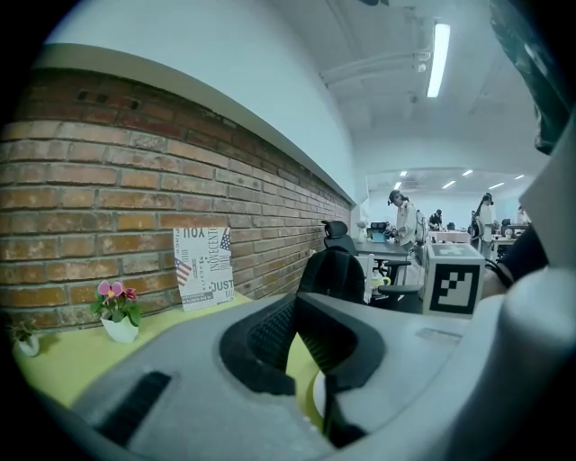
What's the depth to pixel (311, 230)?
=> around 1112 mm
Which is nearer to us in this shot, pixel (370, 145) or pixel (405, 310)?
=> pixel (405, 310)
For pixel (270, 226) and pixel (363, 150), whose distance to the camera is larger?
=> pixel (363, 150)
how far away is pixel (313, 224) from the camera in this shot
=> around 1140 mm
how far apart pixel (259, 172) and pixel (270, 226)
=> around 278 mm
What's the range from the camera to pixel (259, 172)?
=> around 628 mm
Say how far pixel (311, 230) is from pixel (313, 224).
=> around 57 mm
